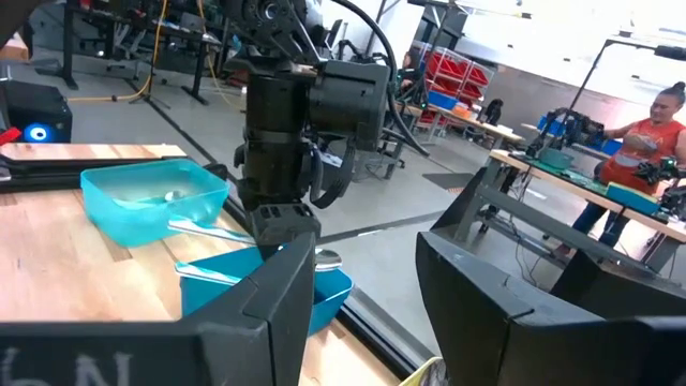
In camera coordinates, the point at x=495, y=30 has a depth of 502 centimetres.
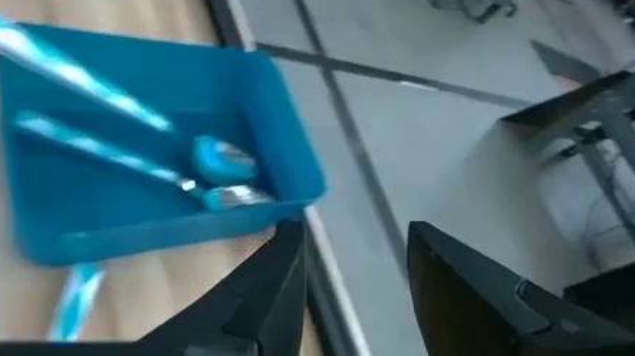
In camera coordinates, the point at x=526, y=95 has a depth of 324 centimetres.
